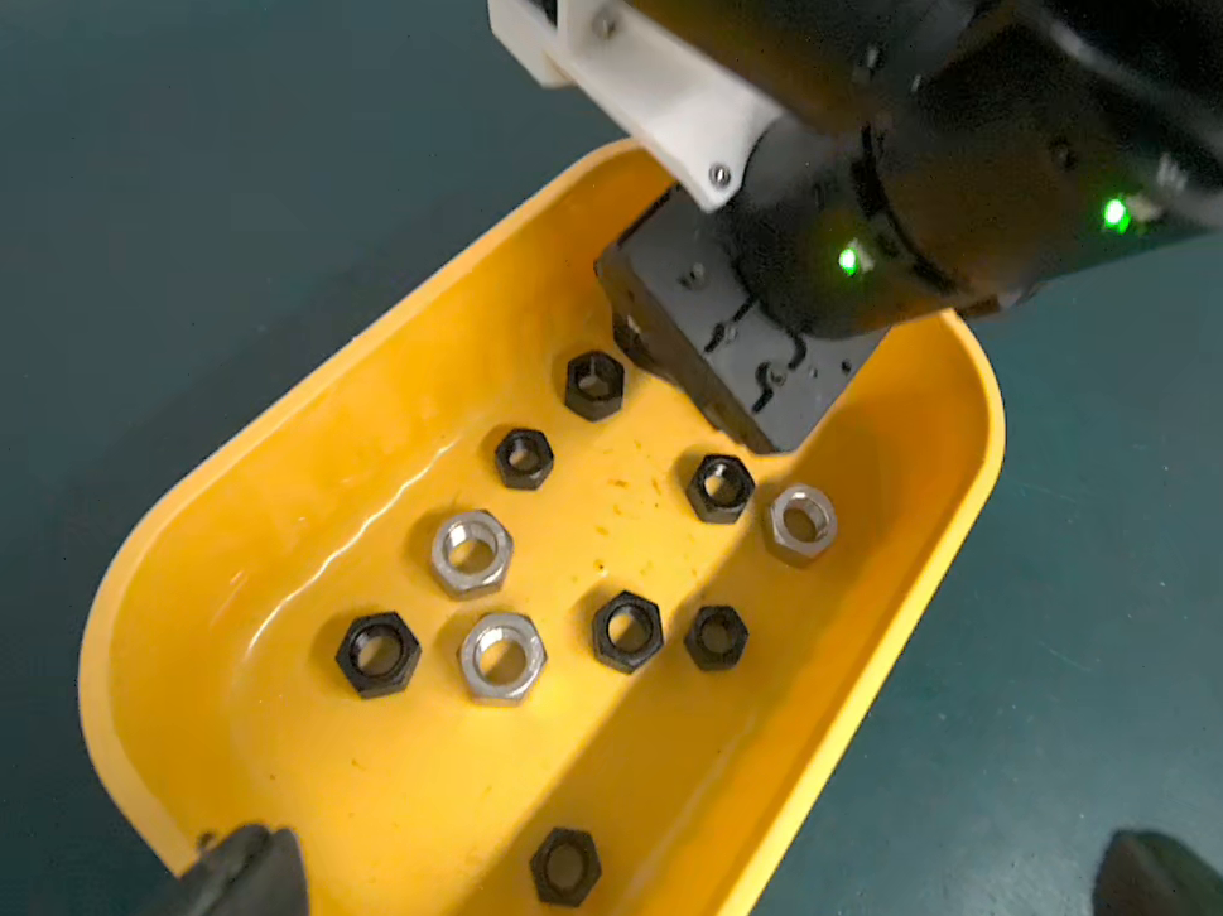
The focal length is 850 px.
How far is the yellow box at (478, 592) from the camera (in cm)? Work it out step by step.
True size ≈ 16.6 cm
Opposite edges: (226, 445), (818, 792)
Apparent size = √((818 − 226)² + (792 − 445)²) = 686 px
Distance from the camera = focal length × true size ÷ apparent size = 850 × 16.6 ÷ 686 = 20.6 cm
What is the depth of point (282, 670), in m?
0.248
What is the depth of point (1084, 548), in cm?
32.4
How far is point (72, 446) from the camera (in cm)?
26.8
